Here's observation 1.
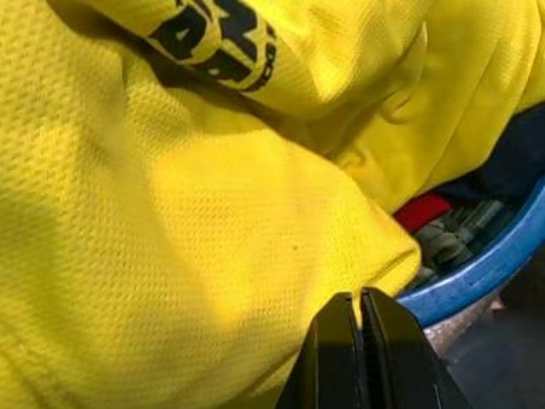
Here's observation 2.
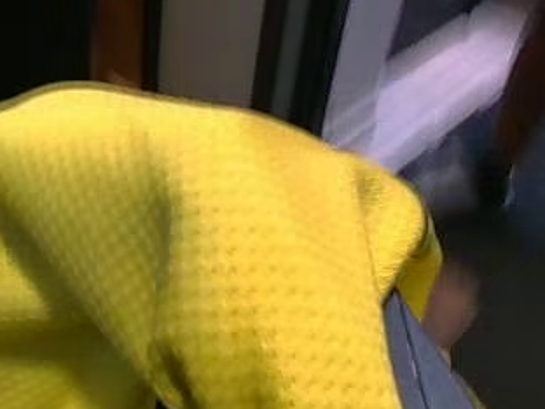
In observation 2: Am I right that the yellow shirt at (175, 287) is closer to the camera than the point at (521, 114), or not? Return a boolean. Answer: True
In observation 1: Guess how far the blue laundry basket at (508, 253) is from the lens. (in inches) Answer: Looks like 8.2 in.
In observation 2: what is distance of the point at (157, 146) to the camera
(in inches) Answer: Depth: 2.8 in.
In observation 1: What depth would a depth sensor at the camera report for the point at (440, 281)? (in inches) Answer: Roughly 7.9 in.
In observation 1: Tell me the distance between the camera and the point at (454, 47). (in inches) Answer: The point at (454, 47) sits about 8.8 in away.
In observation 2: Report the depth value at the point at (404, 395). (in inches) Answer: 2.8 in.
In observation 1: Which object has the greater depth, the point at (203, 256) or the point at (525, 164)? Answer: Farther: the point at (525, 164)
